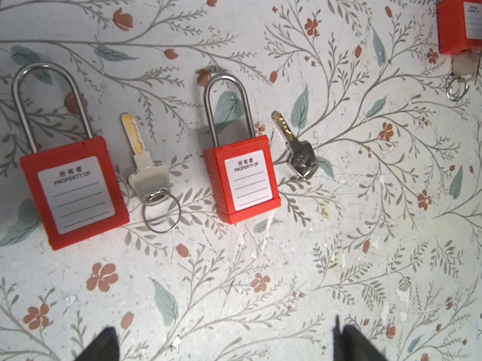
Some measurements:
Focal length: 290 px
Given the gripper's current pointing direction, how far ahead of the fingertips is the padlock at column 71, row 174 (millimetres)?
approximately 68 mm
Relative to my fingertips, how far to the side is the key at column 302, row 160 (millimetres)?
right: 59 mm
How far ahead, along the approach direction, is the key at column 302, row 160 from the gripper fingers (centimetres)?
approximately 13.6 cm
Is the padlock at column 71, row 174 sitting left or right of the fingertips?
left
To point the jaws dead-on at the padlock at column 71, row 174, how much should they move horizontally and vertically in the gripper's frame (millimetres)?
left: 76 mm, up: 25 mm
